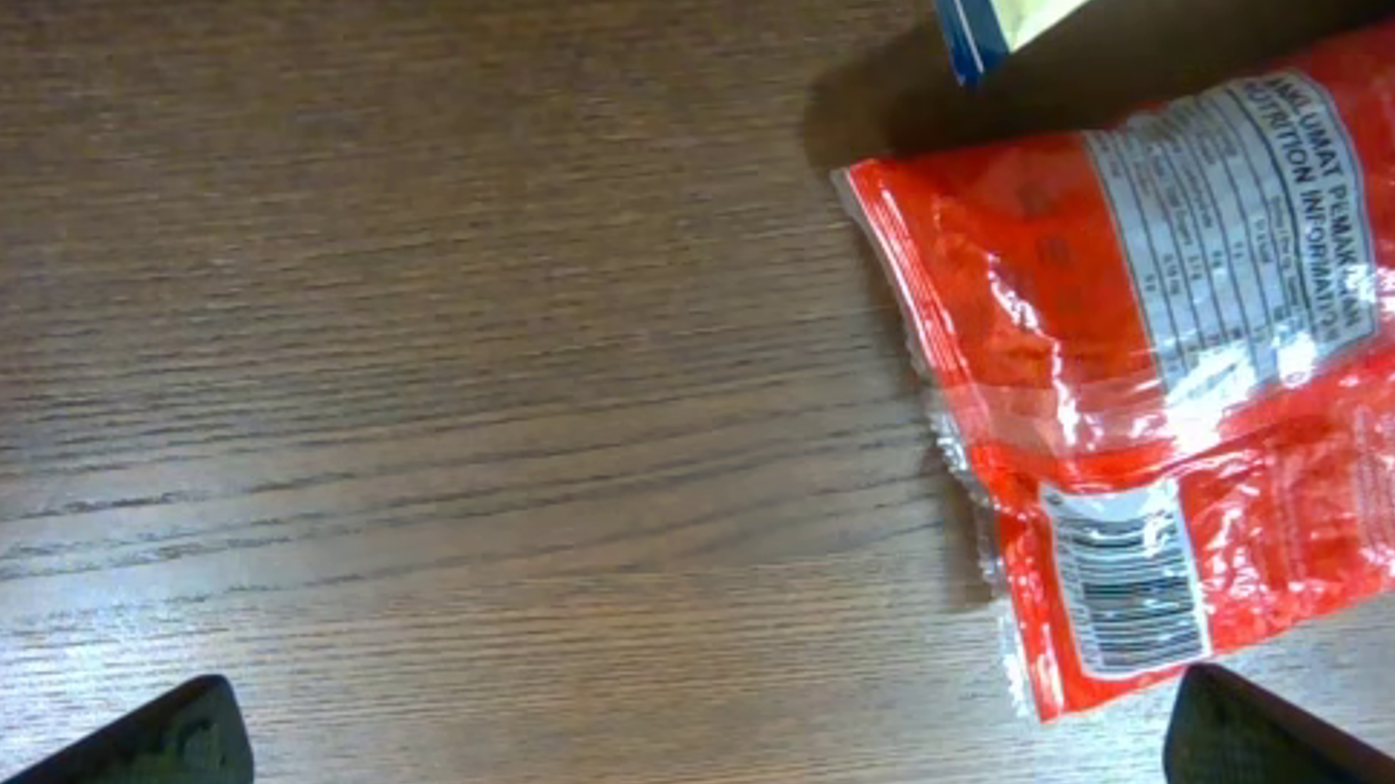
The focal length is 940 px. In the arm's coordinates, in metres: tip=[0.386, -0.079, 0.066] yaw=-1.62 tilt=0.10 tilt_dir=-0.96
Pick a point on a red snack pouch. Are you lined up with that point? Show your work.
Red snack pouch: pixel (1266, 298)
Going straight down, the gripper lands at: (676, 420)
Error right in the picture ≈ 0.081 m
Error up in the picture ≈ 0.032 m
Picture right, in the arm's axes = (cos(yaw), sin(yaw)) = (cos(-1.62), sin(-1.62)) = (-0.049, -0.999)
Picture up, in the arm's axes = (-sin(yaw), cos(yaw)) = (0.999, -0.049)
Move = error right × picture right + error up × picture up = 0.081 × (-0.049, -0.999) + 0.032 × (0.999, -0.049) = (0.028, -0.082) m
Goal = tip + move = (0.386, -0.079) + (0.028, -0.082) = (0.414, -0.161) m
Distance to move = √(0.028² + (-0.082)²) = 0.087 m
Lined up (within 0.02 m)? 0.087 ≥ 0.02, so no
